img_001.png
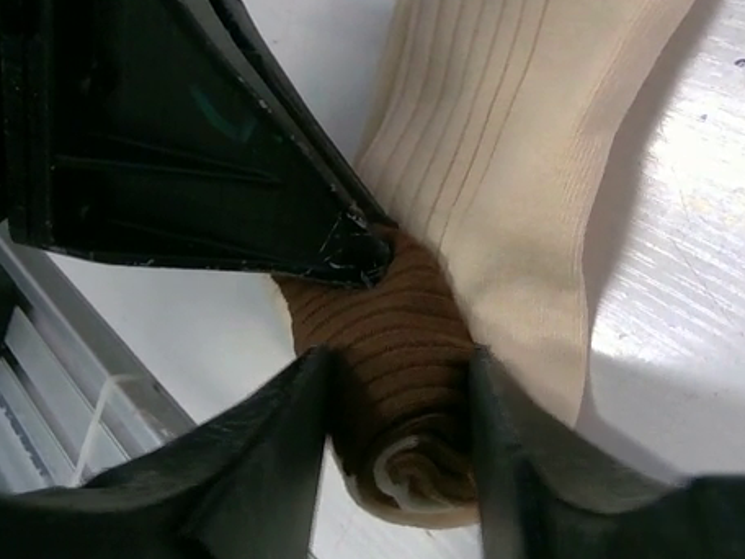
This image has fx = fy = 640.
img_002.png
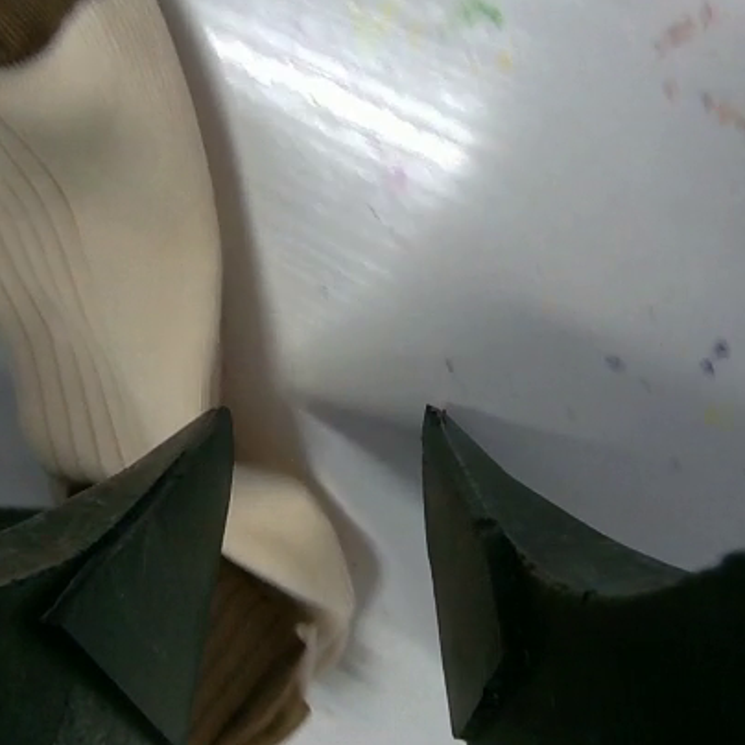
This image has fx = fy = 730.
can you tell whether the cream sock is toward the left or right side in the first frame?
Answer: right
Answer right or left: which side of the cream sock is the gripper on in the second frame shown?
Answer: right
